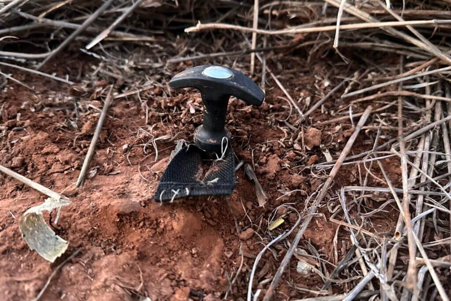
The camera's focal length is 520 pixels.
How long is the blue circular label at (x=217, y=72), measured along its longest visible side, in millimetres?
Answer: That's around 21 mm.
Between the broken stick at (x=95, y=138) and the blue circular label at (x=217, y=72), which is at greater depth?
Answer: The farther one is the broken stick.
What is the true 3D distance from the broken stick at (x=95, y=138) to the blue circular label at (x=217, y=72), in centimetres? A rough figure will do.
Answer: Roughly 12 cm.
